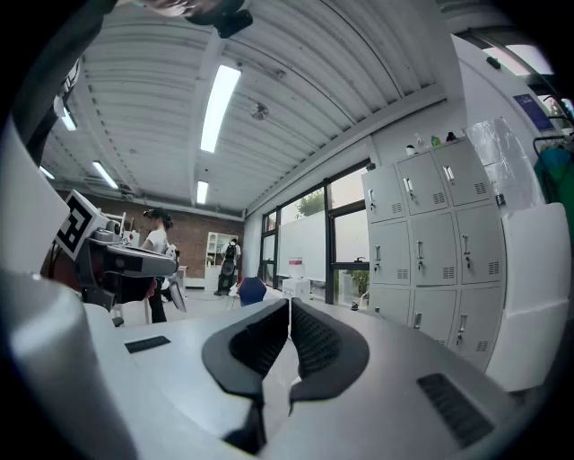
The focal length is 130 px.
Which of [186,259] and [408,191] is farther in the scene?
[186,259]

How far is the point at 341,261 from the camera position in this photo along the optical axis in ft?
6.57

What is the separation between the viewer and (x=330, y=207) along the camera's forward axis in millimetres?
2294

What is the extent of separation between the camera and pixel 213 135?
1.35 metres

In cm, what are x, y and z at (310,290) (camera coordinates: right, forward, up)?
(36.3, 243.4, -110.5)

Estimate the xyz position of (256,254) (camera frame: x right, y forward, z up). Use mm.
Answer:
(-1112, 4140, -708)

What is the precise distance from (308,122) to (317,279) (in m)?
2.53

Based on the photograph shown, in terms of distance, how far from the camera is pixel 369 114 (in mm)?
1340

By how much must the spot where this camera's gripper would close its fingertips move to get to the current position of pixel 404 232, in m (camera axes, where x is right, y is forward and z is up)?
(0.783, 0.665, 0.053)

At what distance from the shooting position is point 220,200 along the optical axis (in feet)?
13.06

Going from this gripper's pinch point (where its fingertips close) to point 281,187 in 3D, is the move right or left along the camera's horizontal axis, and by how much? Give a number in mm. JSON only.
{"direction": "left", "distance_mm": 225}

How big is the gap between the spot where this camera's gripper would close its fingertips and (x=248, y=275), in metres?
4.44

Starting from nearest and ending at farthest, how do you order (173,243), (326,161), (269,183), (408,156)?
(408,156), (326,161), (269,183), (173,243)

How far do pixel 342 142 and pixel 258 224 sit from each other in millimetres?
3364

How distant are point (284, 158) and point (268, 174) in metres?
0.62

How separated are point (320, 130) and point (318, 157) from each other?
43.8cm

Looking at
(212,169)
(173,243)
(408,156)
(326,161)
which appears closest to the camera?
(408,156)

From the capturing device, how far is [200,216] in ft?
13.29

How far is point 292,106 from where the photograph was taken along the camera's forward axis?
1.38 metres

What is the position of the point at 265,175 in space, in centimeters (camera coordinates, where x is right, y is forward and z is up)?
(-58.9, 285.4, 125.5)

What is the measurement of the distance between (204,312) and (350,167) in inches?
152.36

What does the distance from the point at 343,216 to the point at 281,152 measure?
1541 mm

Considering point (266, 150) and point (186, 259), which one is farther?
point (186, 259)

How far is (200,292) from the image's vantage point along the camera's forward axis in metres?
3.41

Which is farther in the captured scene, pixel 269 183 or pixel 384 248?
pixel 269 183

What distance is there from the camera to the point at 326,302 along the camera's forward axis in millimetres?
2023

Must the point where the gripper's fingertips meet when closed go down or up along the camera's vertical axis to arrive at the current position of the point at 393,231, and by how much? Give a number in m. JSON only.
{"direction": "up", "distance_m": 0.059}
